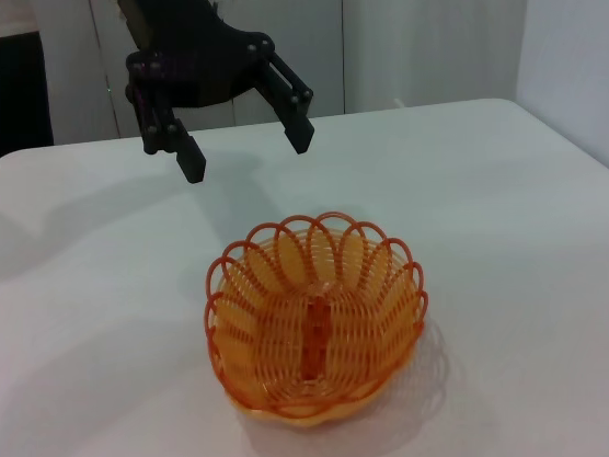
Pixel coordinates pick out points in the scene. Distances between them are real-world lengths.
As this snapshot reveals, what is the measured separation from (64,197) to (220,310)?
0.909 ft

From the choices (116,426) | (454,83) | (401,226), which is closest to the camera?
(116,426)

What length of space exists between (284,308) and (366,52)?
1.829 m

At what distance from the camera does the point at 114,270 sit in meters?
0.530

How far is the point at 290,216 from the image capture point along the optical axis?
1.963 ft

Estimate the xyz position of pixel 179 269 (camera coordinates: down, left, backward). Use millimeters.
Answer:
(32, 99, -529)

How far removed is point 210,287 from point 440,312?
0.173 metres

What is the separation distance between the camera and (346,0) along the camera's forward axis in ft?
7.680

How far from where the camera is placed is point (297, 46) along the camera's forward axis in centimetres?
236.4

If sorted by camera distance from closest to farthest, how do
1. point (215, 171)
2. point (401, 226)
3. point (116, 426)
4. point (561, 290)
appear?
1. point (116, 426)
2. point (561, 290)
3. point (401, 226)
4. point (215, 171)

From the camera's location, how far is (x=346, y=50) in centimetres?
243.7

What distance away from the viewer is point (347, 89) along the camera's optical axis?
2496 millimetres

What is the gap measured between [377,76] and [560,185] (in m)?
1.510

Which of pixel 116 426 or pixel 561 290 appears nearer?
pixel 116 426

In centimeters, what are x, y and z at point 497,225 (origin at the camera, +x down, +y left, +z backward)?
(-0.3, -17.0, -57.9)

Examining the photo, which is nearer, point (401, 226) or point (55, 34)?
point (401, 226)

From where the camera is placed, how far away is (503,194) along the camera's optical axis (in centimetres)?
62.7

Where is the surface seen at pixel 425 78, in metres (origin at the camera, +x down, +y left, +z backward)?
(-0.383, -0.308, -1.681)

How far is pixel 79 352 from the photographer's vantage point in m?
0.449

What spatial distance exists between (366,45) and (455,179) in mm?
1603

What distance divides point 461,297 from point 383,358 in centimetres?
10.4

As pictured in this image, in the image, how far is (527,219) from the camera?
23.08 inches

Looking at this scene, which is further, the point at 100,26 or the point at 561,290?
the point at 100,26
